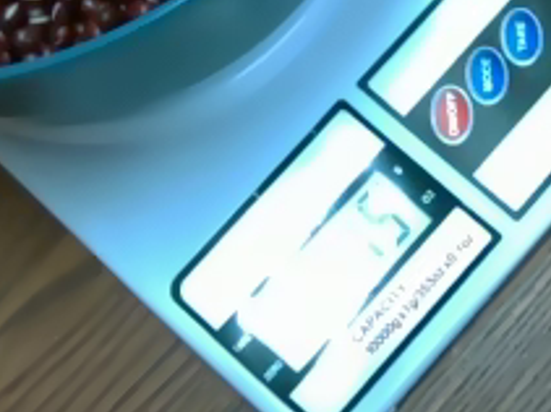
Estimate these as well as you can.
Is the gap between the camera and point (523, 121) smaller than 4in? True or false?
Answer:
false
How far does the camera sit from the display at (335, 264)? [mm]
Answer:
218mm
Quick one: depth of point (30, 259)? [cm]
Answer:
25.8cm
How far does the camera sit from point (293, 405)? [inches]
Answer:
8.3in
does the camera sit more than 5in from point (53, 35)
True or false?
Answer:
true
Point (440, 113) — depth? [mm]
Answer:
221mm
